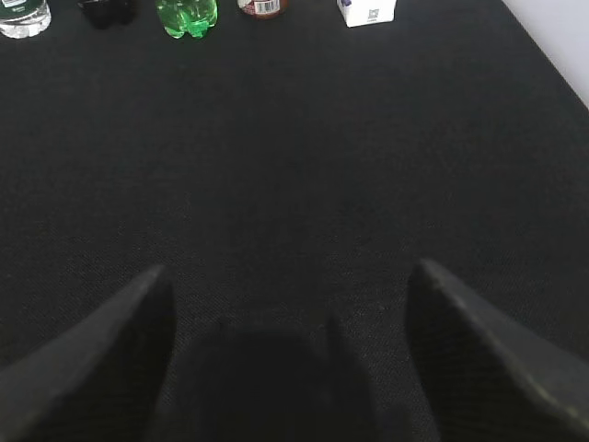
Question: Would you say the surface at (557, 217) sits under 40 centimetres away from the camera? (yes/no)
Answer: Yes

Question: Which is nearest the camera out of the surface at (398, 347) and the surface at (173, 85)?
Answer: The surface at (398, 347)

Question: How far away from the viewer does the surface at (239, 199) sit? No need to be exact. Say it as you would aloud.
Answer: Thirty-two centimetres

